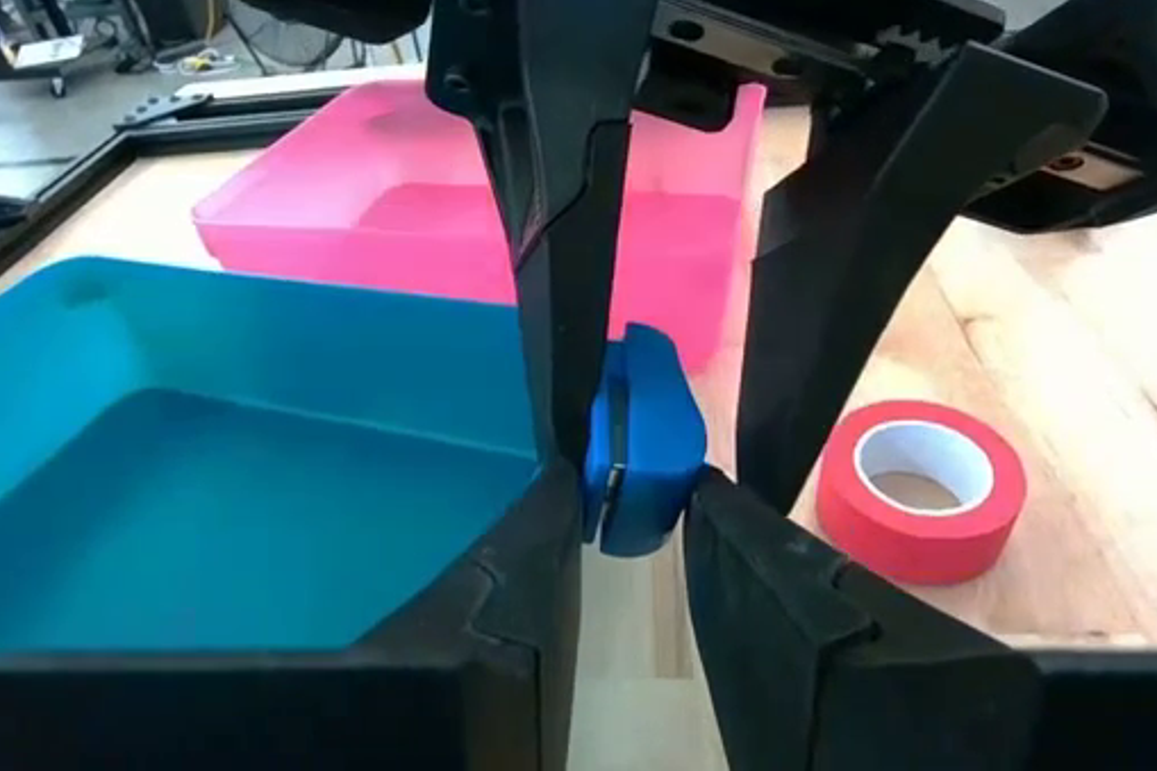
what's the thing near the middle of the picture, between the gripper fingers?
It looks like a small blue stapler.
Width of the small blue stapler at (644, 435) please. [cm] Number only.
1.6
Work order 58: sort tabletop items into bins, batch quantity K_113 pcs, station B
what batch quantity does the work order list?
K_113 pcs
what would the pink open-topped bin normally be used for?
It's used for holding or sorting loose items.
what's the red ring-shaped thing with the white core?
a roll of red tape
